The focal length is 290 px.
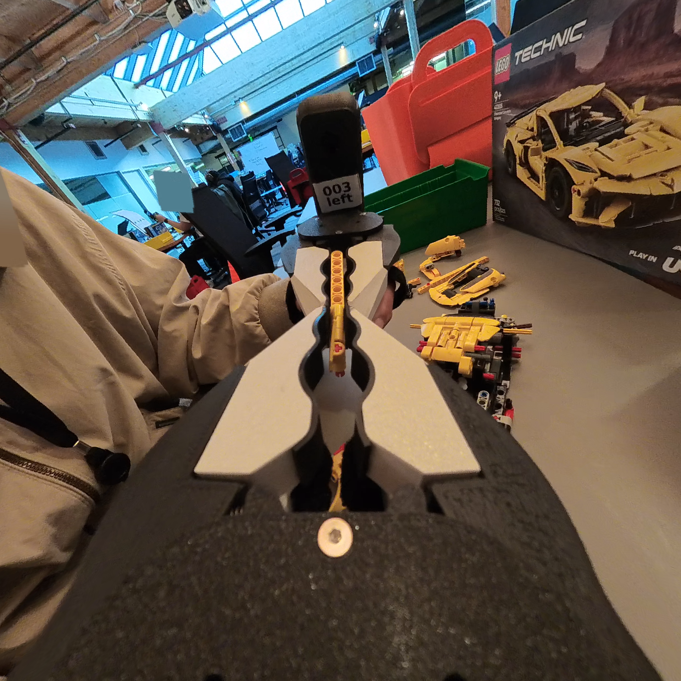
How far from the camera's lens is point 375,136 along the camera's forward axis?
87.7 cm

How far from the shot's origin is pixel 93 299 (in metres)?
0.340

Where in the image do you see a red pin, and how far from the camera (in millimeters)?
(337,348), 130 millimeters

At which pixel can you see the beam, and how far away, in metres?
[336,274], 0.163 metres

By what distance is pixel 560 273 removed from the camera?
379mm

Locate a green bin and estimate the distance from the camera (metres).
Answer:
(431, 202), 0.544 metres

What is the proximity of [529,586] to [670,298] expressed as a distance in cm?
39.7

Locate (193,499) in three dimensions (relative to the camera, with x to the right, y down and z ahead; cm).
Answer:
(-3.0, 3.3, 5.9)

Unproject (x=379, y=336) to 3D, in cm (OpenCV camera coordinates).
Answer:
(1.5, -0.2, 11.0)

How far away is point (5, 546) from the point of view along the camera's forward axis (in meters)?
0.232

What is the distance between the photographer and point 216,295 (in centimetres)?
40.7

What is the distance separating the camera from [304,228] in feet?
0.789

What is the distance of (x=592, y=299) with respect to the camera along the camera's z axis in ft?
1.067

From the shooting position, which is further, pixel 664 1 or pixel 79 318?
pixel 79 318

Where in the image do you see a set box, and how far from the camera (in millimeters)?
[589, 147], 332 millimeters

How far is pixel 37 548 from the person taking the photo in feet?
0.805

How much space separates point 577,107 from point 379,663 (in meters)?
0.503

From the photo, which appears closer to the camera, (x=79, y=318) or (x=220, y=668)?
(x=220, y=668)

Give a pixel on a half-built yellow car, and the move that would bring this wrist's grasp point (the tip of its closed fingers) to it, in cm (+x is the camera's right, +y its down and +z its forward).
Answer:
[468,342], offset (11.1, 1.7, 9.5)

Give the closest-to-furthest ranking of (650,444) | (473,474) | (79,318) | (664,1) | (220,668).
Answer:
(220,668), (473,474), (650,444), (664,1), (79,318)

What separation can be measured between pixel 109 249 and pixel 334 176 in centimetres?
33.7

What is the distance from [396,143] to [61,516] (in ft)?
2.969
